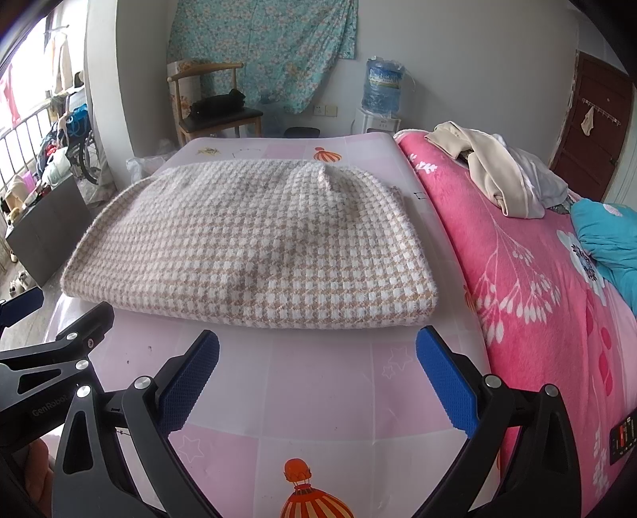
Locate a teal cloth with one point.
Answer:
(609,235)

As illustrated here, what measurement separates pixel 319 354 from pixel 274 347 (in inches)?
1.72

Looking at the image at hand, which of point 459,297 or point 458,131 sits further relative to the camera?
point 458,131

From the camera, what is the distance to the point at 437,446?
0.514ft

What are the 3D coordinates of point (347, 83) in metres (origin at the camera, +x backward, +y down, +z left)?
(-1.377, -1.277, -0.223)

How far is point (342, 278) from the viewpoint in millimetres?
228

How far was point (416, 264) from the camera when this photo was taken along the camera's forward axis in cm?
22.4

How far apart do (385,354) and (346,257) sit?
0.344 feet

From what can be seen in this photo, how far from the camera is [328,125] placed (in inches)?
63.88

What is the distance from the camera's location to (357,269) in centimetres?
23.6

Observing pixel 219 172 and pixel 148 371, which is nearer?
pixel 148 371

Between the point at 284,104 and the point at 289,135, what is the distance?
312 mm

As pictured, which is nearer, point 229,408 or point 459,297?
point 229,408

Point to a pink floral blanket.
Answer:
(529, 279)

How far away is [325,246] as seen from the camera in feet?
0.817

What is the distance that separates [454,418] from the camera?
0.207 ft

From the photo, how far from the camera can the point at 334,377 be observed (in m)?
0.206

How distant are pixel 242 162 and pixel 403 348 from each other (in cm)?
34.1

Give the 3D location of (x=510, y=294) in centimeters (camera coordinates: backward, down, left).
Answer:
(-23.3, 3.8, -24.4)
